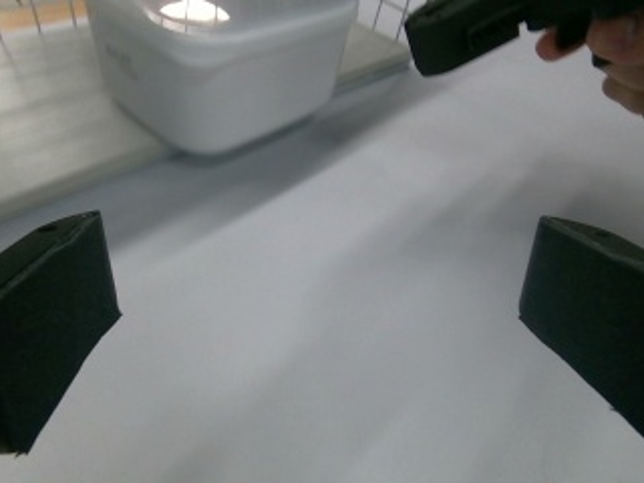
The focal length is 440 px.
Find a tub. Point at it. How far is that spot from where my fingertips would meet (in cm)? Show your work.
Where the fingertips would meet: at (326, 249), depth ≈ 11.2 cm
Tub: at (214, 69), depth ≈ 19.4 cm
Ahead = object depth - fingertip depth = 19.4 - 11.2 = 8.2 cm
Right of the fingertips ≈ -4.3 cm
Down from the fingertips ≈ -7.9 cm
Total distance = sqrt(ahead^2 + right^2 + down^2) = sqrt(8.2^2 + (-4.3)^2 + (-7.9)^2) = 12.2 cm
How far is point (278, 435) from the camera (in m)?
0.152
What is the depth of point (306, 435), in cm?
15.3
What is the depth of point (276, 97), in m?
0.232
